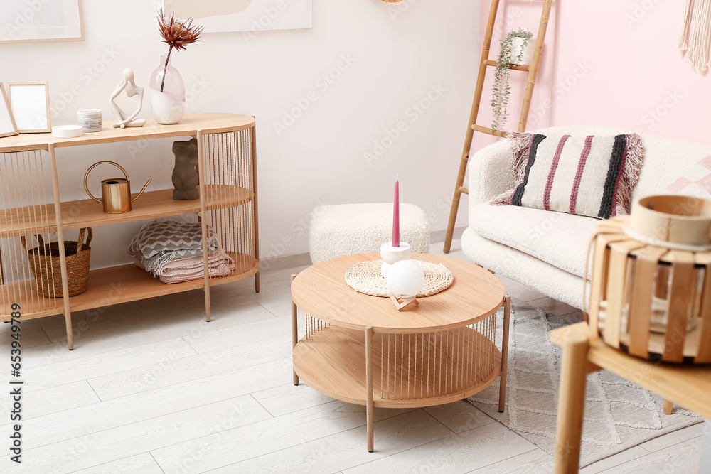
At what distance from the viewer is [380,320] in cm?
187

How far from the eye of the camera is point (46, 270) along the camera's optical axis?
2605 mm

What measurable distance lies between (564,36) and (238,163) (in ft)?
5.80

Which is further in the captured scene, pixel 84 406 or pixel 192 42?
pixel 192 42

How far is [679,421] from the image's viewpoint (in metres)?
2.04

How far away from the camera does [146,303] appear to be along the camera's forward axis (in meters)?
3.04

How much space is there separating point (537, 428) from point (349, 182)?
191 centimetres

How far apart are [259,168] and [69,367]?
135 centimetres

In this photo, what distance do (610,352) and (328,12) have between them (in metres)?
2.83

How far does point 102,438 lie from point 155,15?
1.86m

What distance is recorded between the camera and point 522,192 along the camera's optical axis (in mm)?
2832

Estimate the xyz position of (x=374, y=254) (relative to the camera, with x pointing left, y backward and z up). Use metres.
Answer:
(-0.07, -2.47, -0.07)

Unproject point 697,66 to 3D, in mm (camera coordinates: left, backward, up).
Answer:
(-1406, -2678, 702)

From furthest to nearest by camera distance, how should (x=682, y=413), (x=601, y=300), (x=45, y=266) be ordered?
(x=45, y=266)
(x=682, y=413)
(x=601, y=300)

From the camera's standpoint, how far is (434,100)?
375 cm

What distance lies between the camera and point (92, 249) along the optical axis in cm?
300

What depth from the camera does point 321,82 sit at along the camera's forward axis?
3383mm

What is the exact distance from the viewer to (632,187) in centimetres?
269

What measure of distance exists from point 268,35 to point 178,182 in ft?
2.90

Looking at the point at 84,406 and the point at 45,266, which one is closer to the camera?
the point at 84,406

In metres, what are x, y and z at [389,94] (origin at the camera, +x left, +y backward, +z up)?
(-0.19, -3.61, 0.79)

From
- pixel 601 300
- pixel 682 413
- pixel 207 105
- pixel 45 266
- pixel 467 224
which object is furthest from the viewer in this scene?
pixel 467 224
